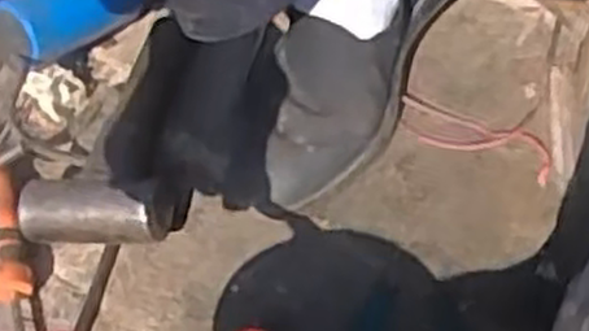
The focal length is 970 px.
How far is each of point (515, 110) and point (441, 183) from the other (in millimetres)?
80

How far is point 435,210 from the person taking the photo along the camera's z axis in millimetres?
623

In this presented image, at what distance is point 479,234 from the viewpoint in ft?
2.000

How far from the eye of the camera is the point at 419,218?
0.617 meters

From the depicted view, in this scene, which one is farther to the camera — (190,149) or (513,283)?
(190,149)

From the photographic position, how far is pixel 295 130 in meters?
0.623

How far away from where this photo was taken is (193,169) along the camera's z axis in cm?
65.7

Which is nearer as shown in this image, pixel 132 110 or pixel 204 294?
pixel 204 294

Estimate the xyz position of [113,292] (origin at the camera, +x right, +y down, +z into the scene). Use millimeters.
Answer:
(-112, 79, 592)

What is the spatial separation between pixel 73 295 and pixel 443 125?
10.70 inches

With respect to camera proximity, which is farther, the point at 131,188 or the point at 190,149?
the point at 190,149

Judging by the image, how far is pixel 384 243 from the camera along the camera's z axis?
23.99 inches

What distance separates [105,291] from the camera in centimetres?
59.1

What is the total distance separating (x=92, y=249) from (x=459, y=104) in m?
0.269

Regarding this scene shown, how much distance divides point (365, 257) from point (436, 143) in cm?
10.4

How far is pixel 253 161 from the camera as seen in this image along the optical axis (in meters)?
0.630

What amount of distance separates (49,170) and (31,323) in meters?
0.119

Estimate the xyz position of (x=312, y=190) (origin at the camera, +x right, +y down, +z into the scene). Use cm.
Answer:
(1.1, 1.5, 60.4)

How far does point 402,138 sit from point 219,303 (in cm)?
17.3

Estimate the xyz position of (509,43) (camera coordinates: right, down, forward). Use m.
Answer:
(0.154, -0.087, 0.722)

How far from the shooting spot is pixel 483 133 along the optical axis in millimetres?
664
